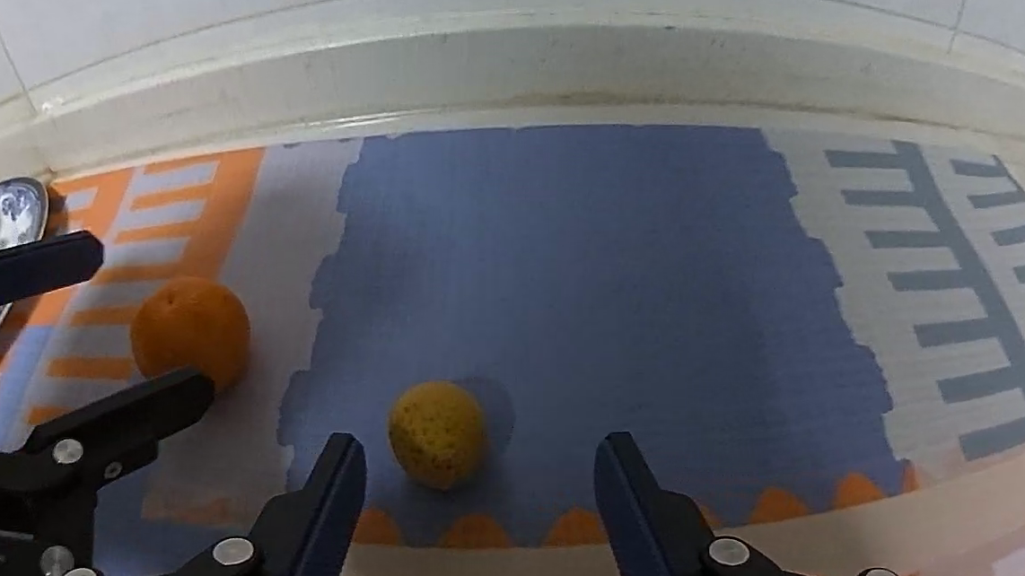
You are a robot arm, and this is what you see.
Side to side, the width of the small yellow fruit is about 25 millimeters.
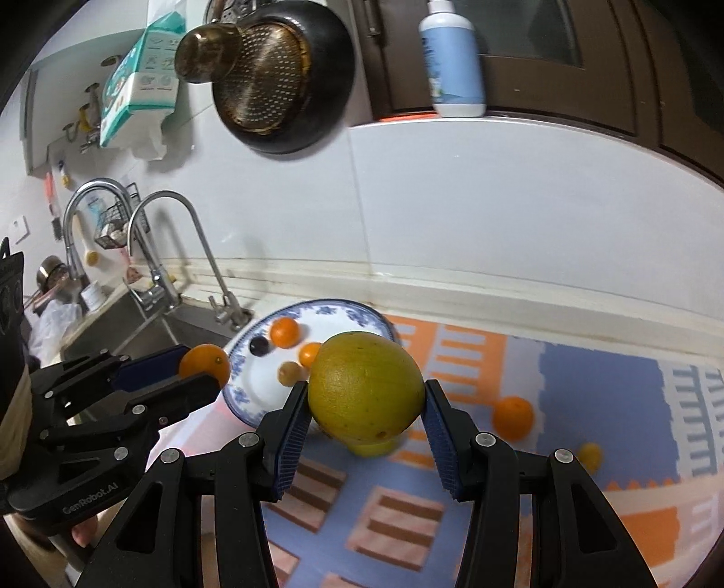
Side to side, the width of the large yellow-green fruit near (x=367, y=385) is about 46 millimeters.
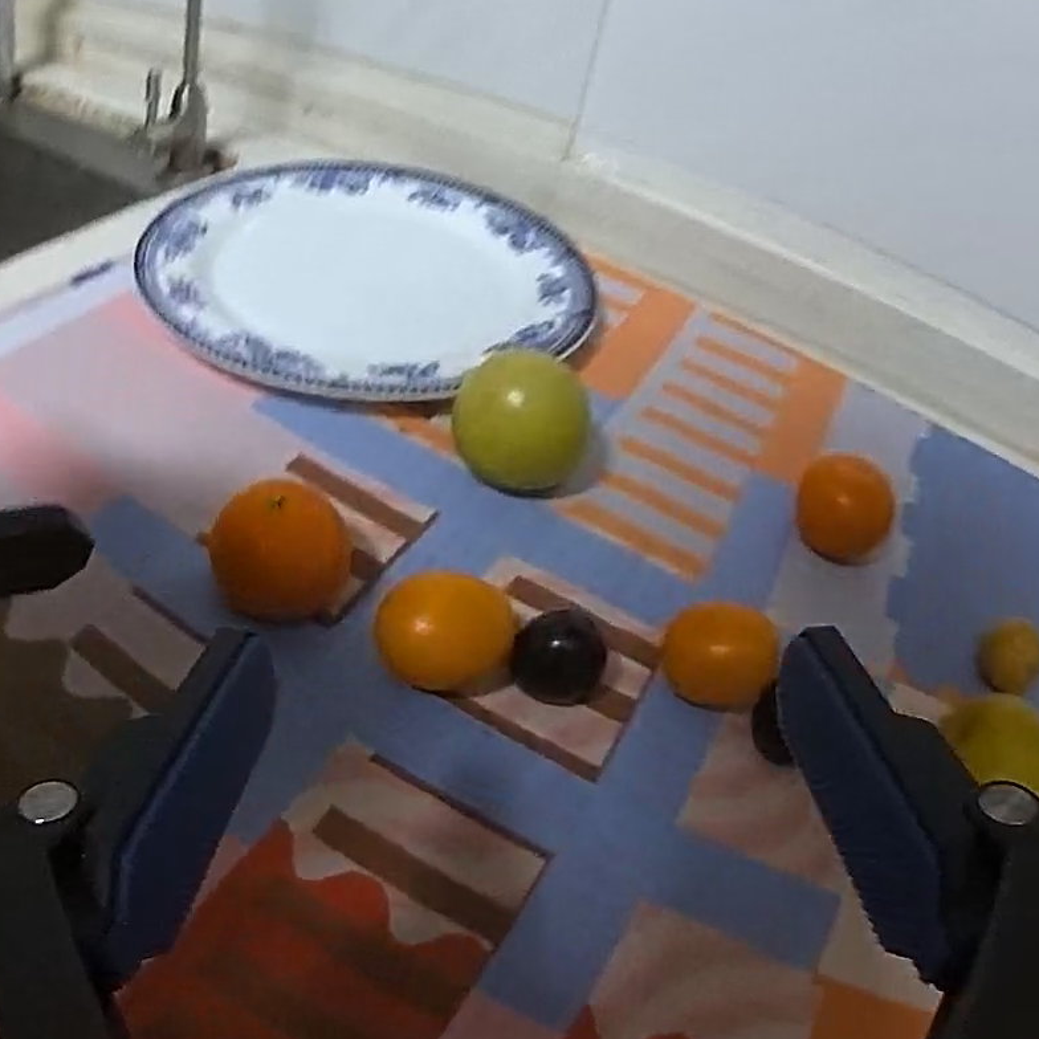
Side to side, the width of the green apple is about 48 millimeters.
